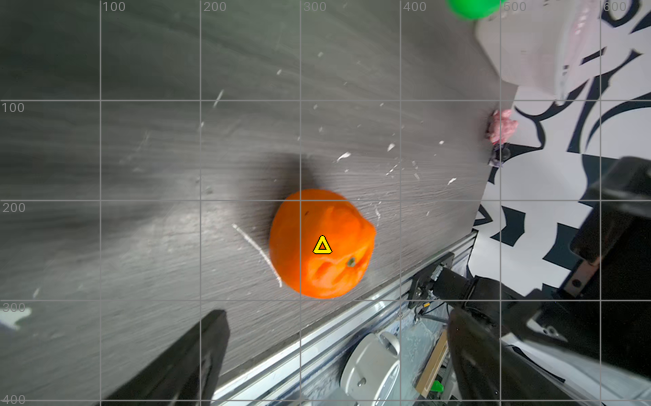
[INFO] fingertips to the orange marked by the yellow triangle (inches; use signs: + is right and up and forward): -0.2, 0.1, 1.9
